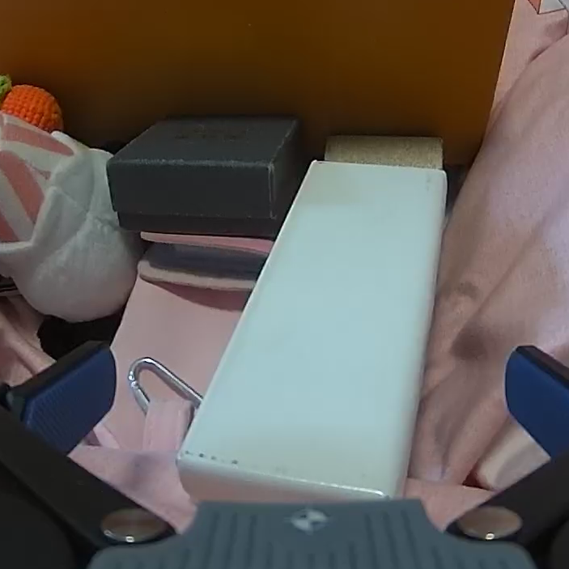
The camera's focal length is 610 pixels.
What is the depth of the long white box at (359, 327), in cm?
19.0
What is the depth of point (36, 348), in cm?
26.9
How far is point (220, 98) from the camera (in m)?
0.310
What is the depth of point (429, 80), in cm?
28.9
